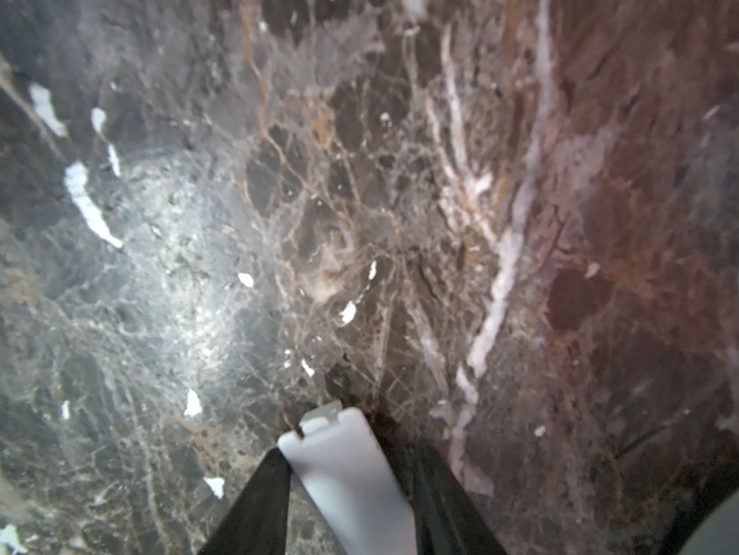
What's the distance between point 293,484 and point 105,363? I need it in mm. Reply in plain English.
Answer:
The distance of point 293,484 from point 105,363 is about 67 mm.
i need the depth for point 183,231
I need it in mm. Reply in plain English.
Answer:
Point 183,231 has a depth from the camera of 79 mm.
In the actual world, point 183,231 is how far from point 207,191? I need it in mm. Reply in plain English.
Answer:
The estimated distance from point 207,191 to point 183,231 is 12 mm.
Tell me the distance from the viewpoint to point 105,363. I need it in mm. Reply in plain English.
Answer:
From the viewpoint of this photo, point 105,363 is 86 mm away.
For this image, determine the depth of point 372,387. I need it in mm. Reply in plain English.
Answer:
Point 372,387 is at a depth of 90 mm.
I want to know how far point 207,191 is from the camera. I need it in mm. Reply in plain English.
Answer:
The distance from the camera to point 207,191 is 77 mm.
